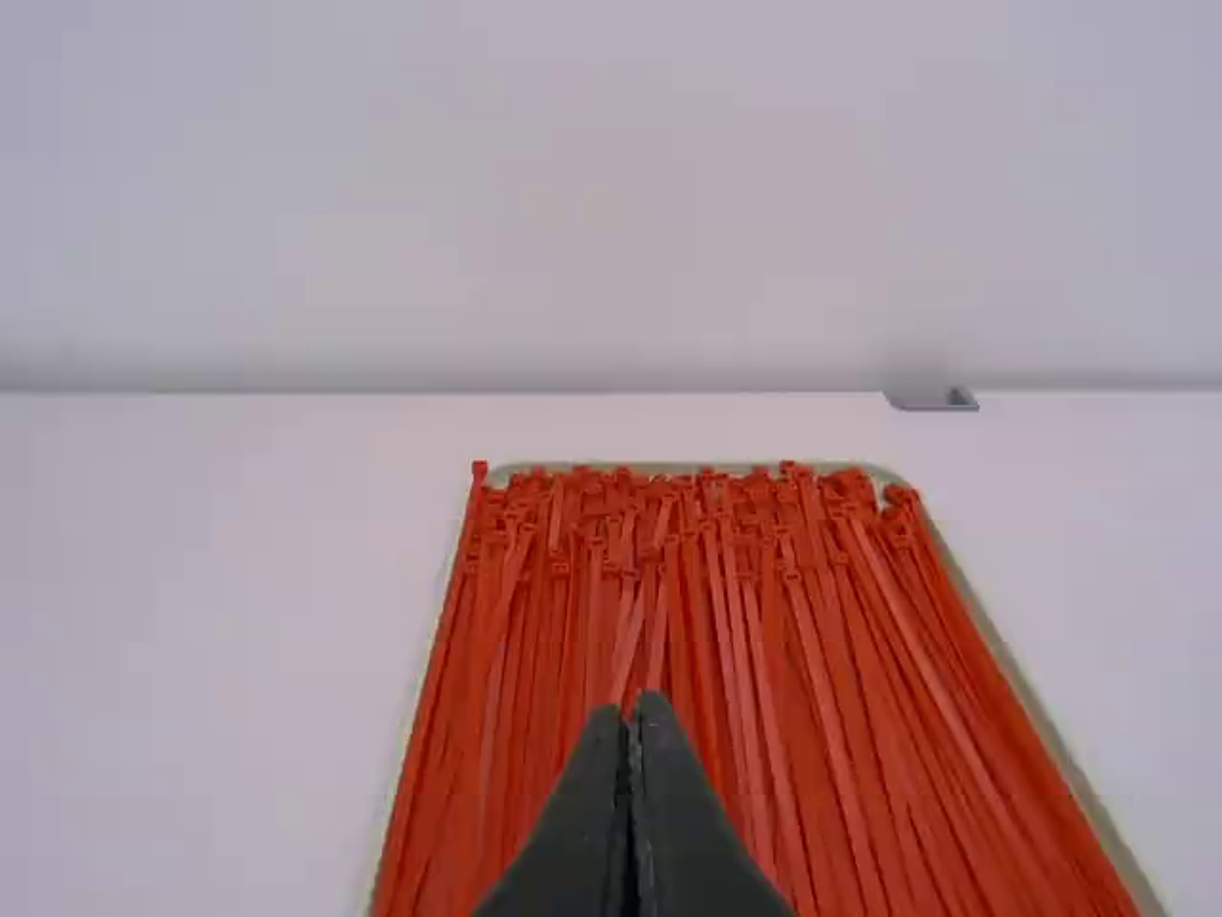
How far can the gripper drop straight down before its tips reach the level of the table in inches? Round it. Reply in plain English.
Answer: The drop is 7 inches.
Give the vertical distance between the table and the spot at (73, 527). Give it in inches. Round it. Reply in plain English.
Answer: It's 0 inches up.
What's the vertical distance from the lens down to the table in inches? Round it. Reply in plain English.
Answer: It's 10 inches up.
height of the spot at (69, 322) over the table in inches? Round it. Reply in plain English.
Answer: It's 2 inches up.
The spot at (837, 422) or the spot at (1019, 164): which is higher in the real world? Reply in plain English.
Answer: It's the spot at (1019, 164).
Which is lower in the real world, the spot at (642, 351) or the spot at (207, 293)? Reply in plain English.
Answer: The spot at (642, 351) is lower.
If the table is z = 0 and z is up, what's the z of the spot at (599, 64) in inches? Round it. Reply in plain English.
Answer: It's 9 inches up.
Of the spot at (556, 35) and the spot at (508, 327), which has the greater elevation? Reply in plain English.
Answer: It's the spot at (556, 35).
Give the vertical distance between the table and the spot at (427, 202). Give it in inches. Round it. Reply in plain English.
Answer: It's 5 inches up.
